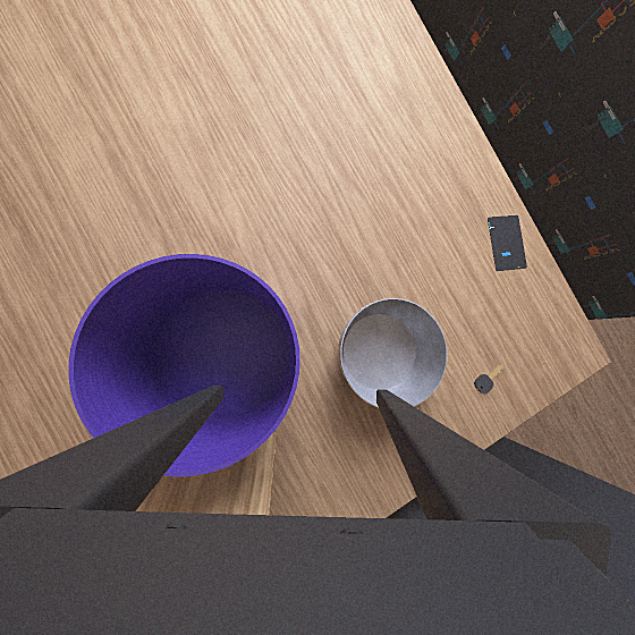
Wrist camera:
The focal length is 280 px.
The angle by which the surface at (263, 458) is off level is 52 degrees.
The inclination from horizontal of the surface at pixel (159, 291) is 89 degrees.
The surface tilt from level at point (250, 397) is 0 degrees.
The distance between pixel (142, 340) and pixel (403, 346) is 0.333 m.
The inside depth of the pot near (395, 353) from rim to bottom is 0.054 m.
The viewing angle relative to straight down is 8 degrees.
